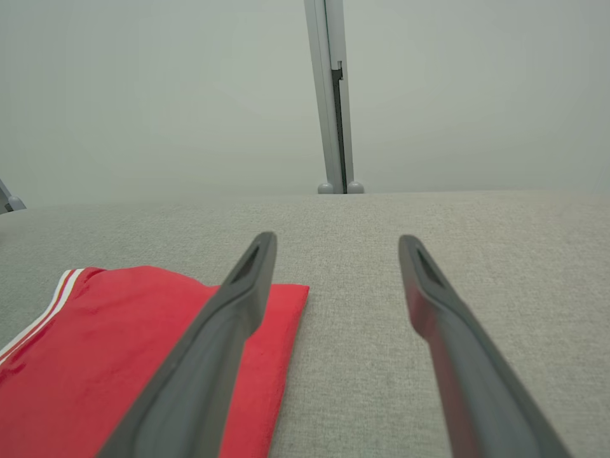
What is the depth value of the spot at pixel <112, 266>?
36 cm
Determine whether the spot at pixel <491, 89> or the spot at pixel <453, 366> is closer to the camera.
the spot at pixel <453, 366>
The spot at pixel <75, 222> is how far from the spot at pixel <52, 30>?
50 cm
